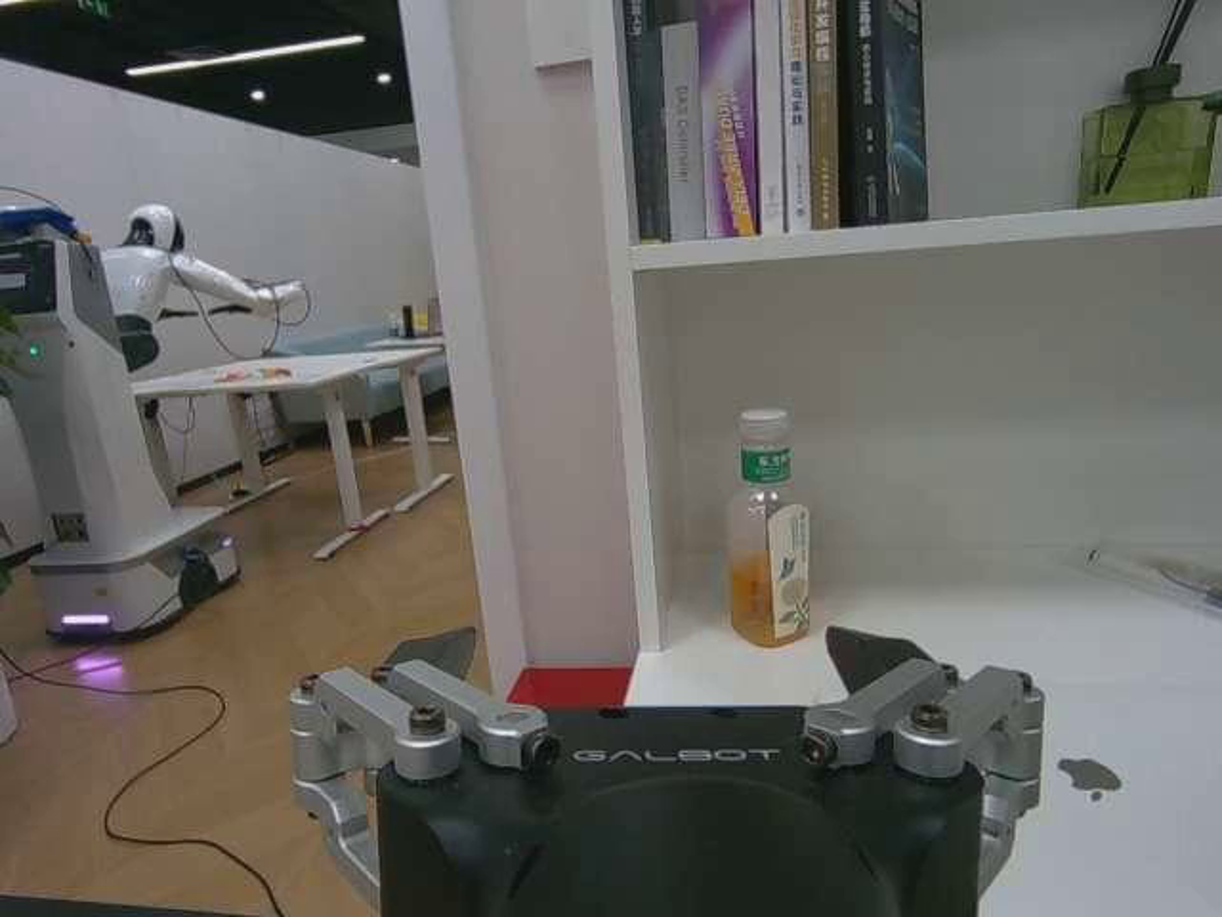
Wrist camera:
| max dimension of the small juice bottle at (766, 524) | 0.20 m |
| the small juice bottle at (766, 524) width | 0.07 m |
